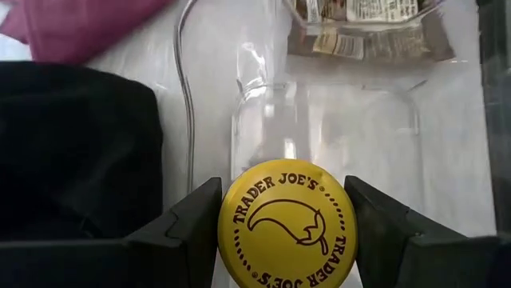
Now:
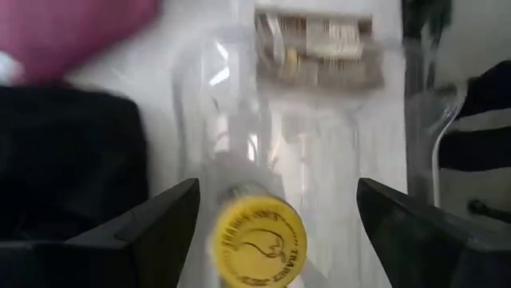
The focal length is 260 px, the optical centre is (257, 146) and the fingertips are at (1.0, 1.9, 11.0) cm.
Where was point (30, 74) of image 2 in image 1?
[38, 58]
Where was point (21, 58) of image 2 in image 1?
[29, 41]
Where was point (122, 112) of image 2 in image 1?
[134, 94]
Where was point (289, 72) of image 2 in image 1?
[327, 45]
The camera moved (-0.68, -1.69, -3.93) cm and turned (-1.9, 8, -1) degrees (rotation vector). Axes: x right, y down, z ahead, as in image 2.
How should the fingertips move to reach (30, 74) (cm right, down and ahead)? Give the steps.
Same point in image 1: (38, 58)
Lens distortion: small
Without the rotation = (38, 58) rotated by (1.9, -8, 1) degrees = (-35, 30)
Parallax in x = -35 - 30 = -65 px
Pixels from centre = -35 - 257 = -292 px
Depth = (focal length × move right - pixels from centre × move ahead) / parallax = (260 × (-0.68) - (-292) × (-3.93)) / (-65) = (-176.8 - 1147.56) / (-65) = -1324.36 / (-65) = 20.4 cm
Right of the camera ≈ -18.1 cm
Down from the camera ≈ -5.8 cm
Offset = (right, down, depth) - fingertips = (-18.1, -5.8, 20.4) - (1.0, 1.9, 11.0) = (-19.1, -7.7, 9.4) cm
Between the fingers? no
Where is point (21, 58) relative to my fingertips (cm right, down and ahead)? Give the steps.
Same point in image 1: (29, 41)
Lens distortion: small
Without the rotation = (29, 41) rotated by (1.9, -8, 1) degrees = (-47, 9)
Parallax in x = -47 - 21 = -68 px
Pixels from centre = -47 - 257 = -304 px
Depth = (focal length × move right - pixels from centre × move ahead) / parallax = (260 × (-0.68) - (-304) × (-3.93)) / (-68) = (-176.8 - 1194.72) / (-68) = -1371.52 / (-68) = 20.2 cm
Right of the camera ≈ -18.6 cm
Down from the camera ≈ -6.9 cm
Offset = (right, down, depth) - fingertips = (-18.6, -6.9, 20.2) - (1.0, 1.9, 11.0) = (-19.6, -8.8, 9.2) cm
Between the fingers? no
